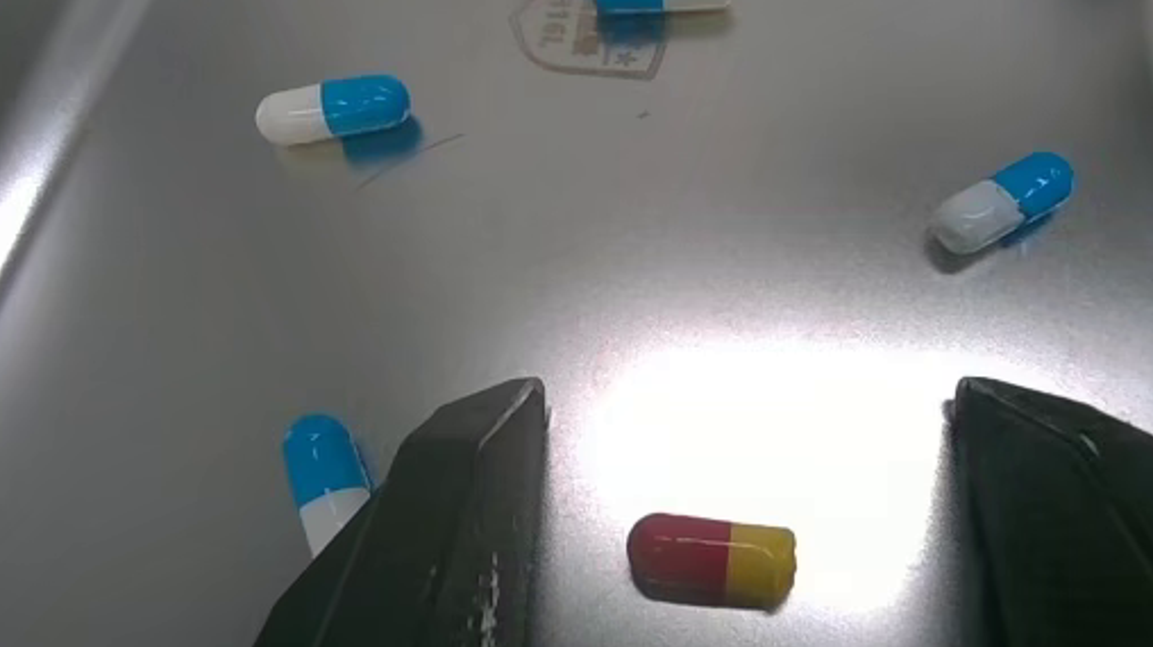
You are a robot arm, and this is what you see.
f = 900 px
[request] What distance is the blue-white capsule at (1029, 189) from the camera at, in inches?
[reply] 4.3
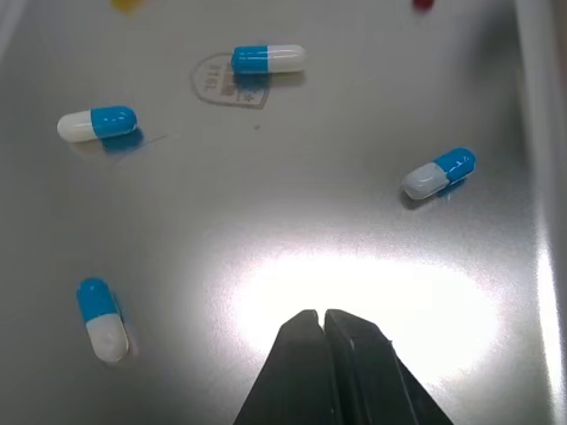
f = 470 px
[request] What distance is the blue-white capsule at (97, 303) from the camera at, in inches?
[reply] 4.1
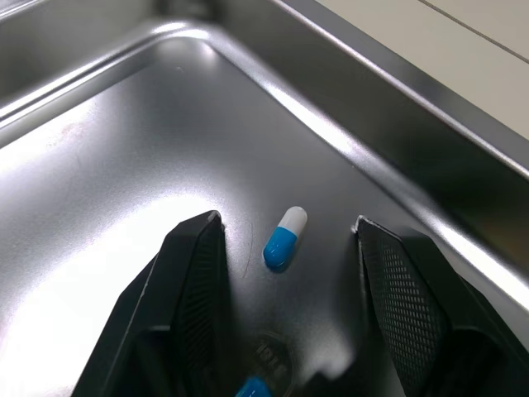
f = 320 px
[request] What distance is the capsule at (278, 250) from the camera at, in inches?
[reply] 3.9
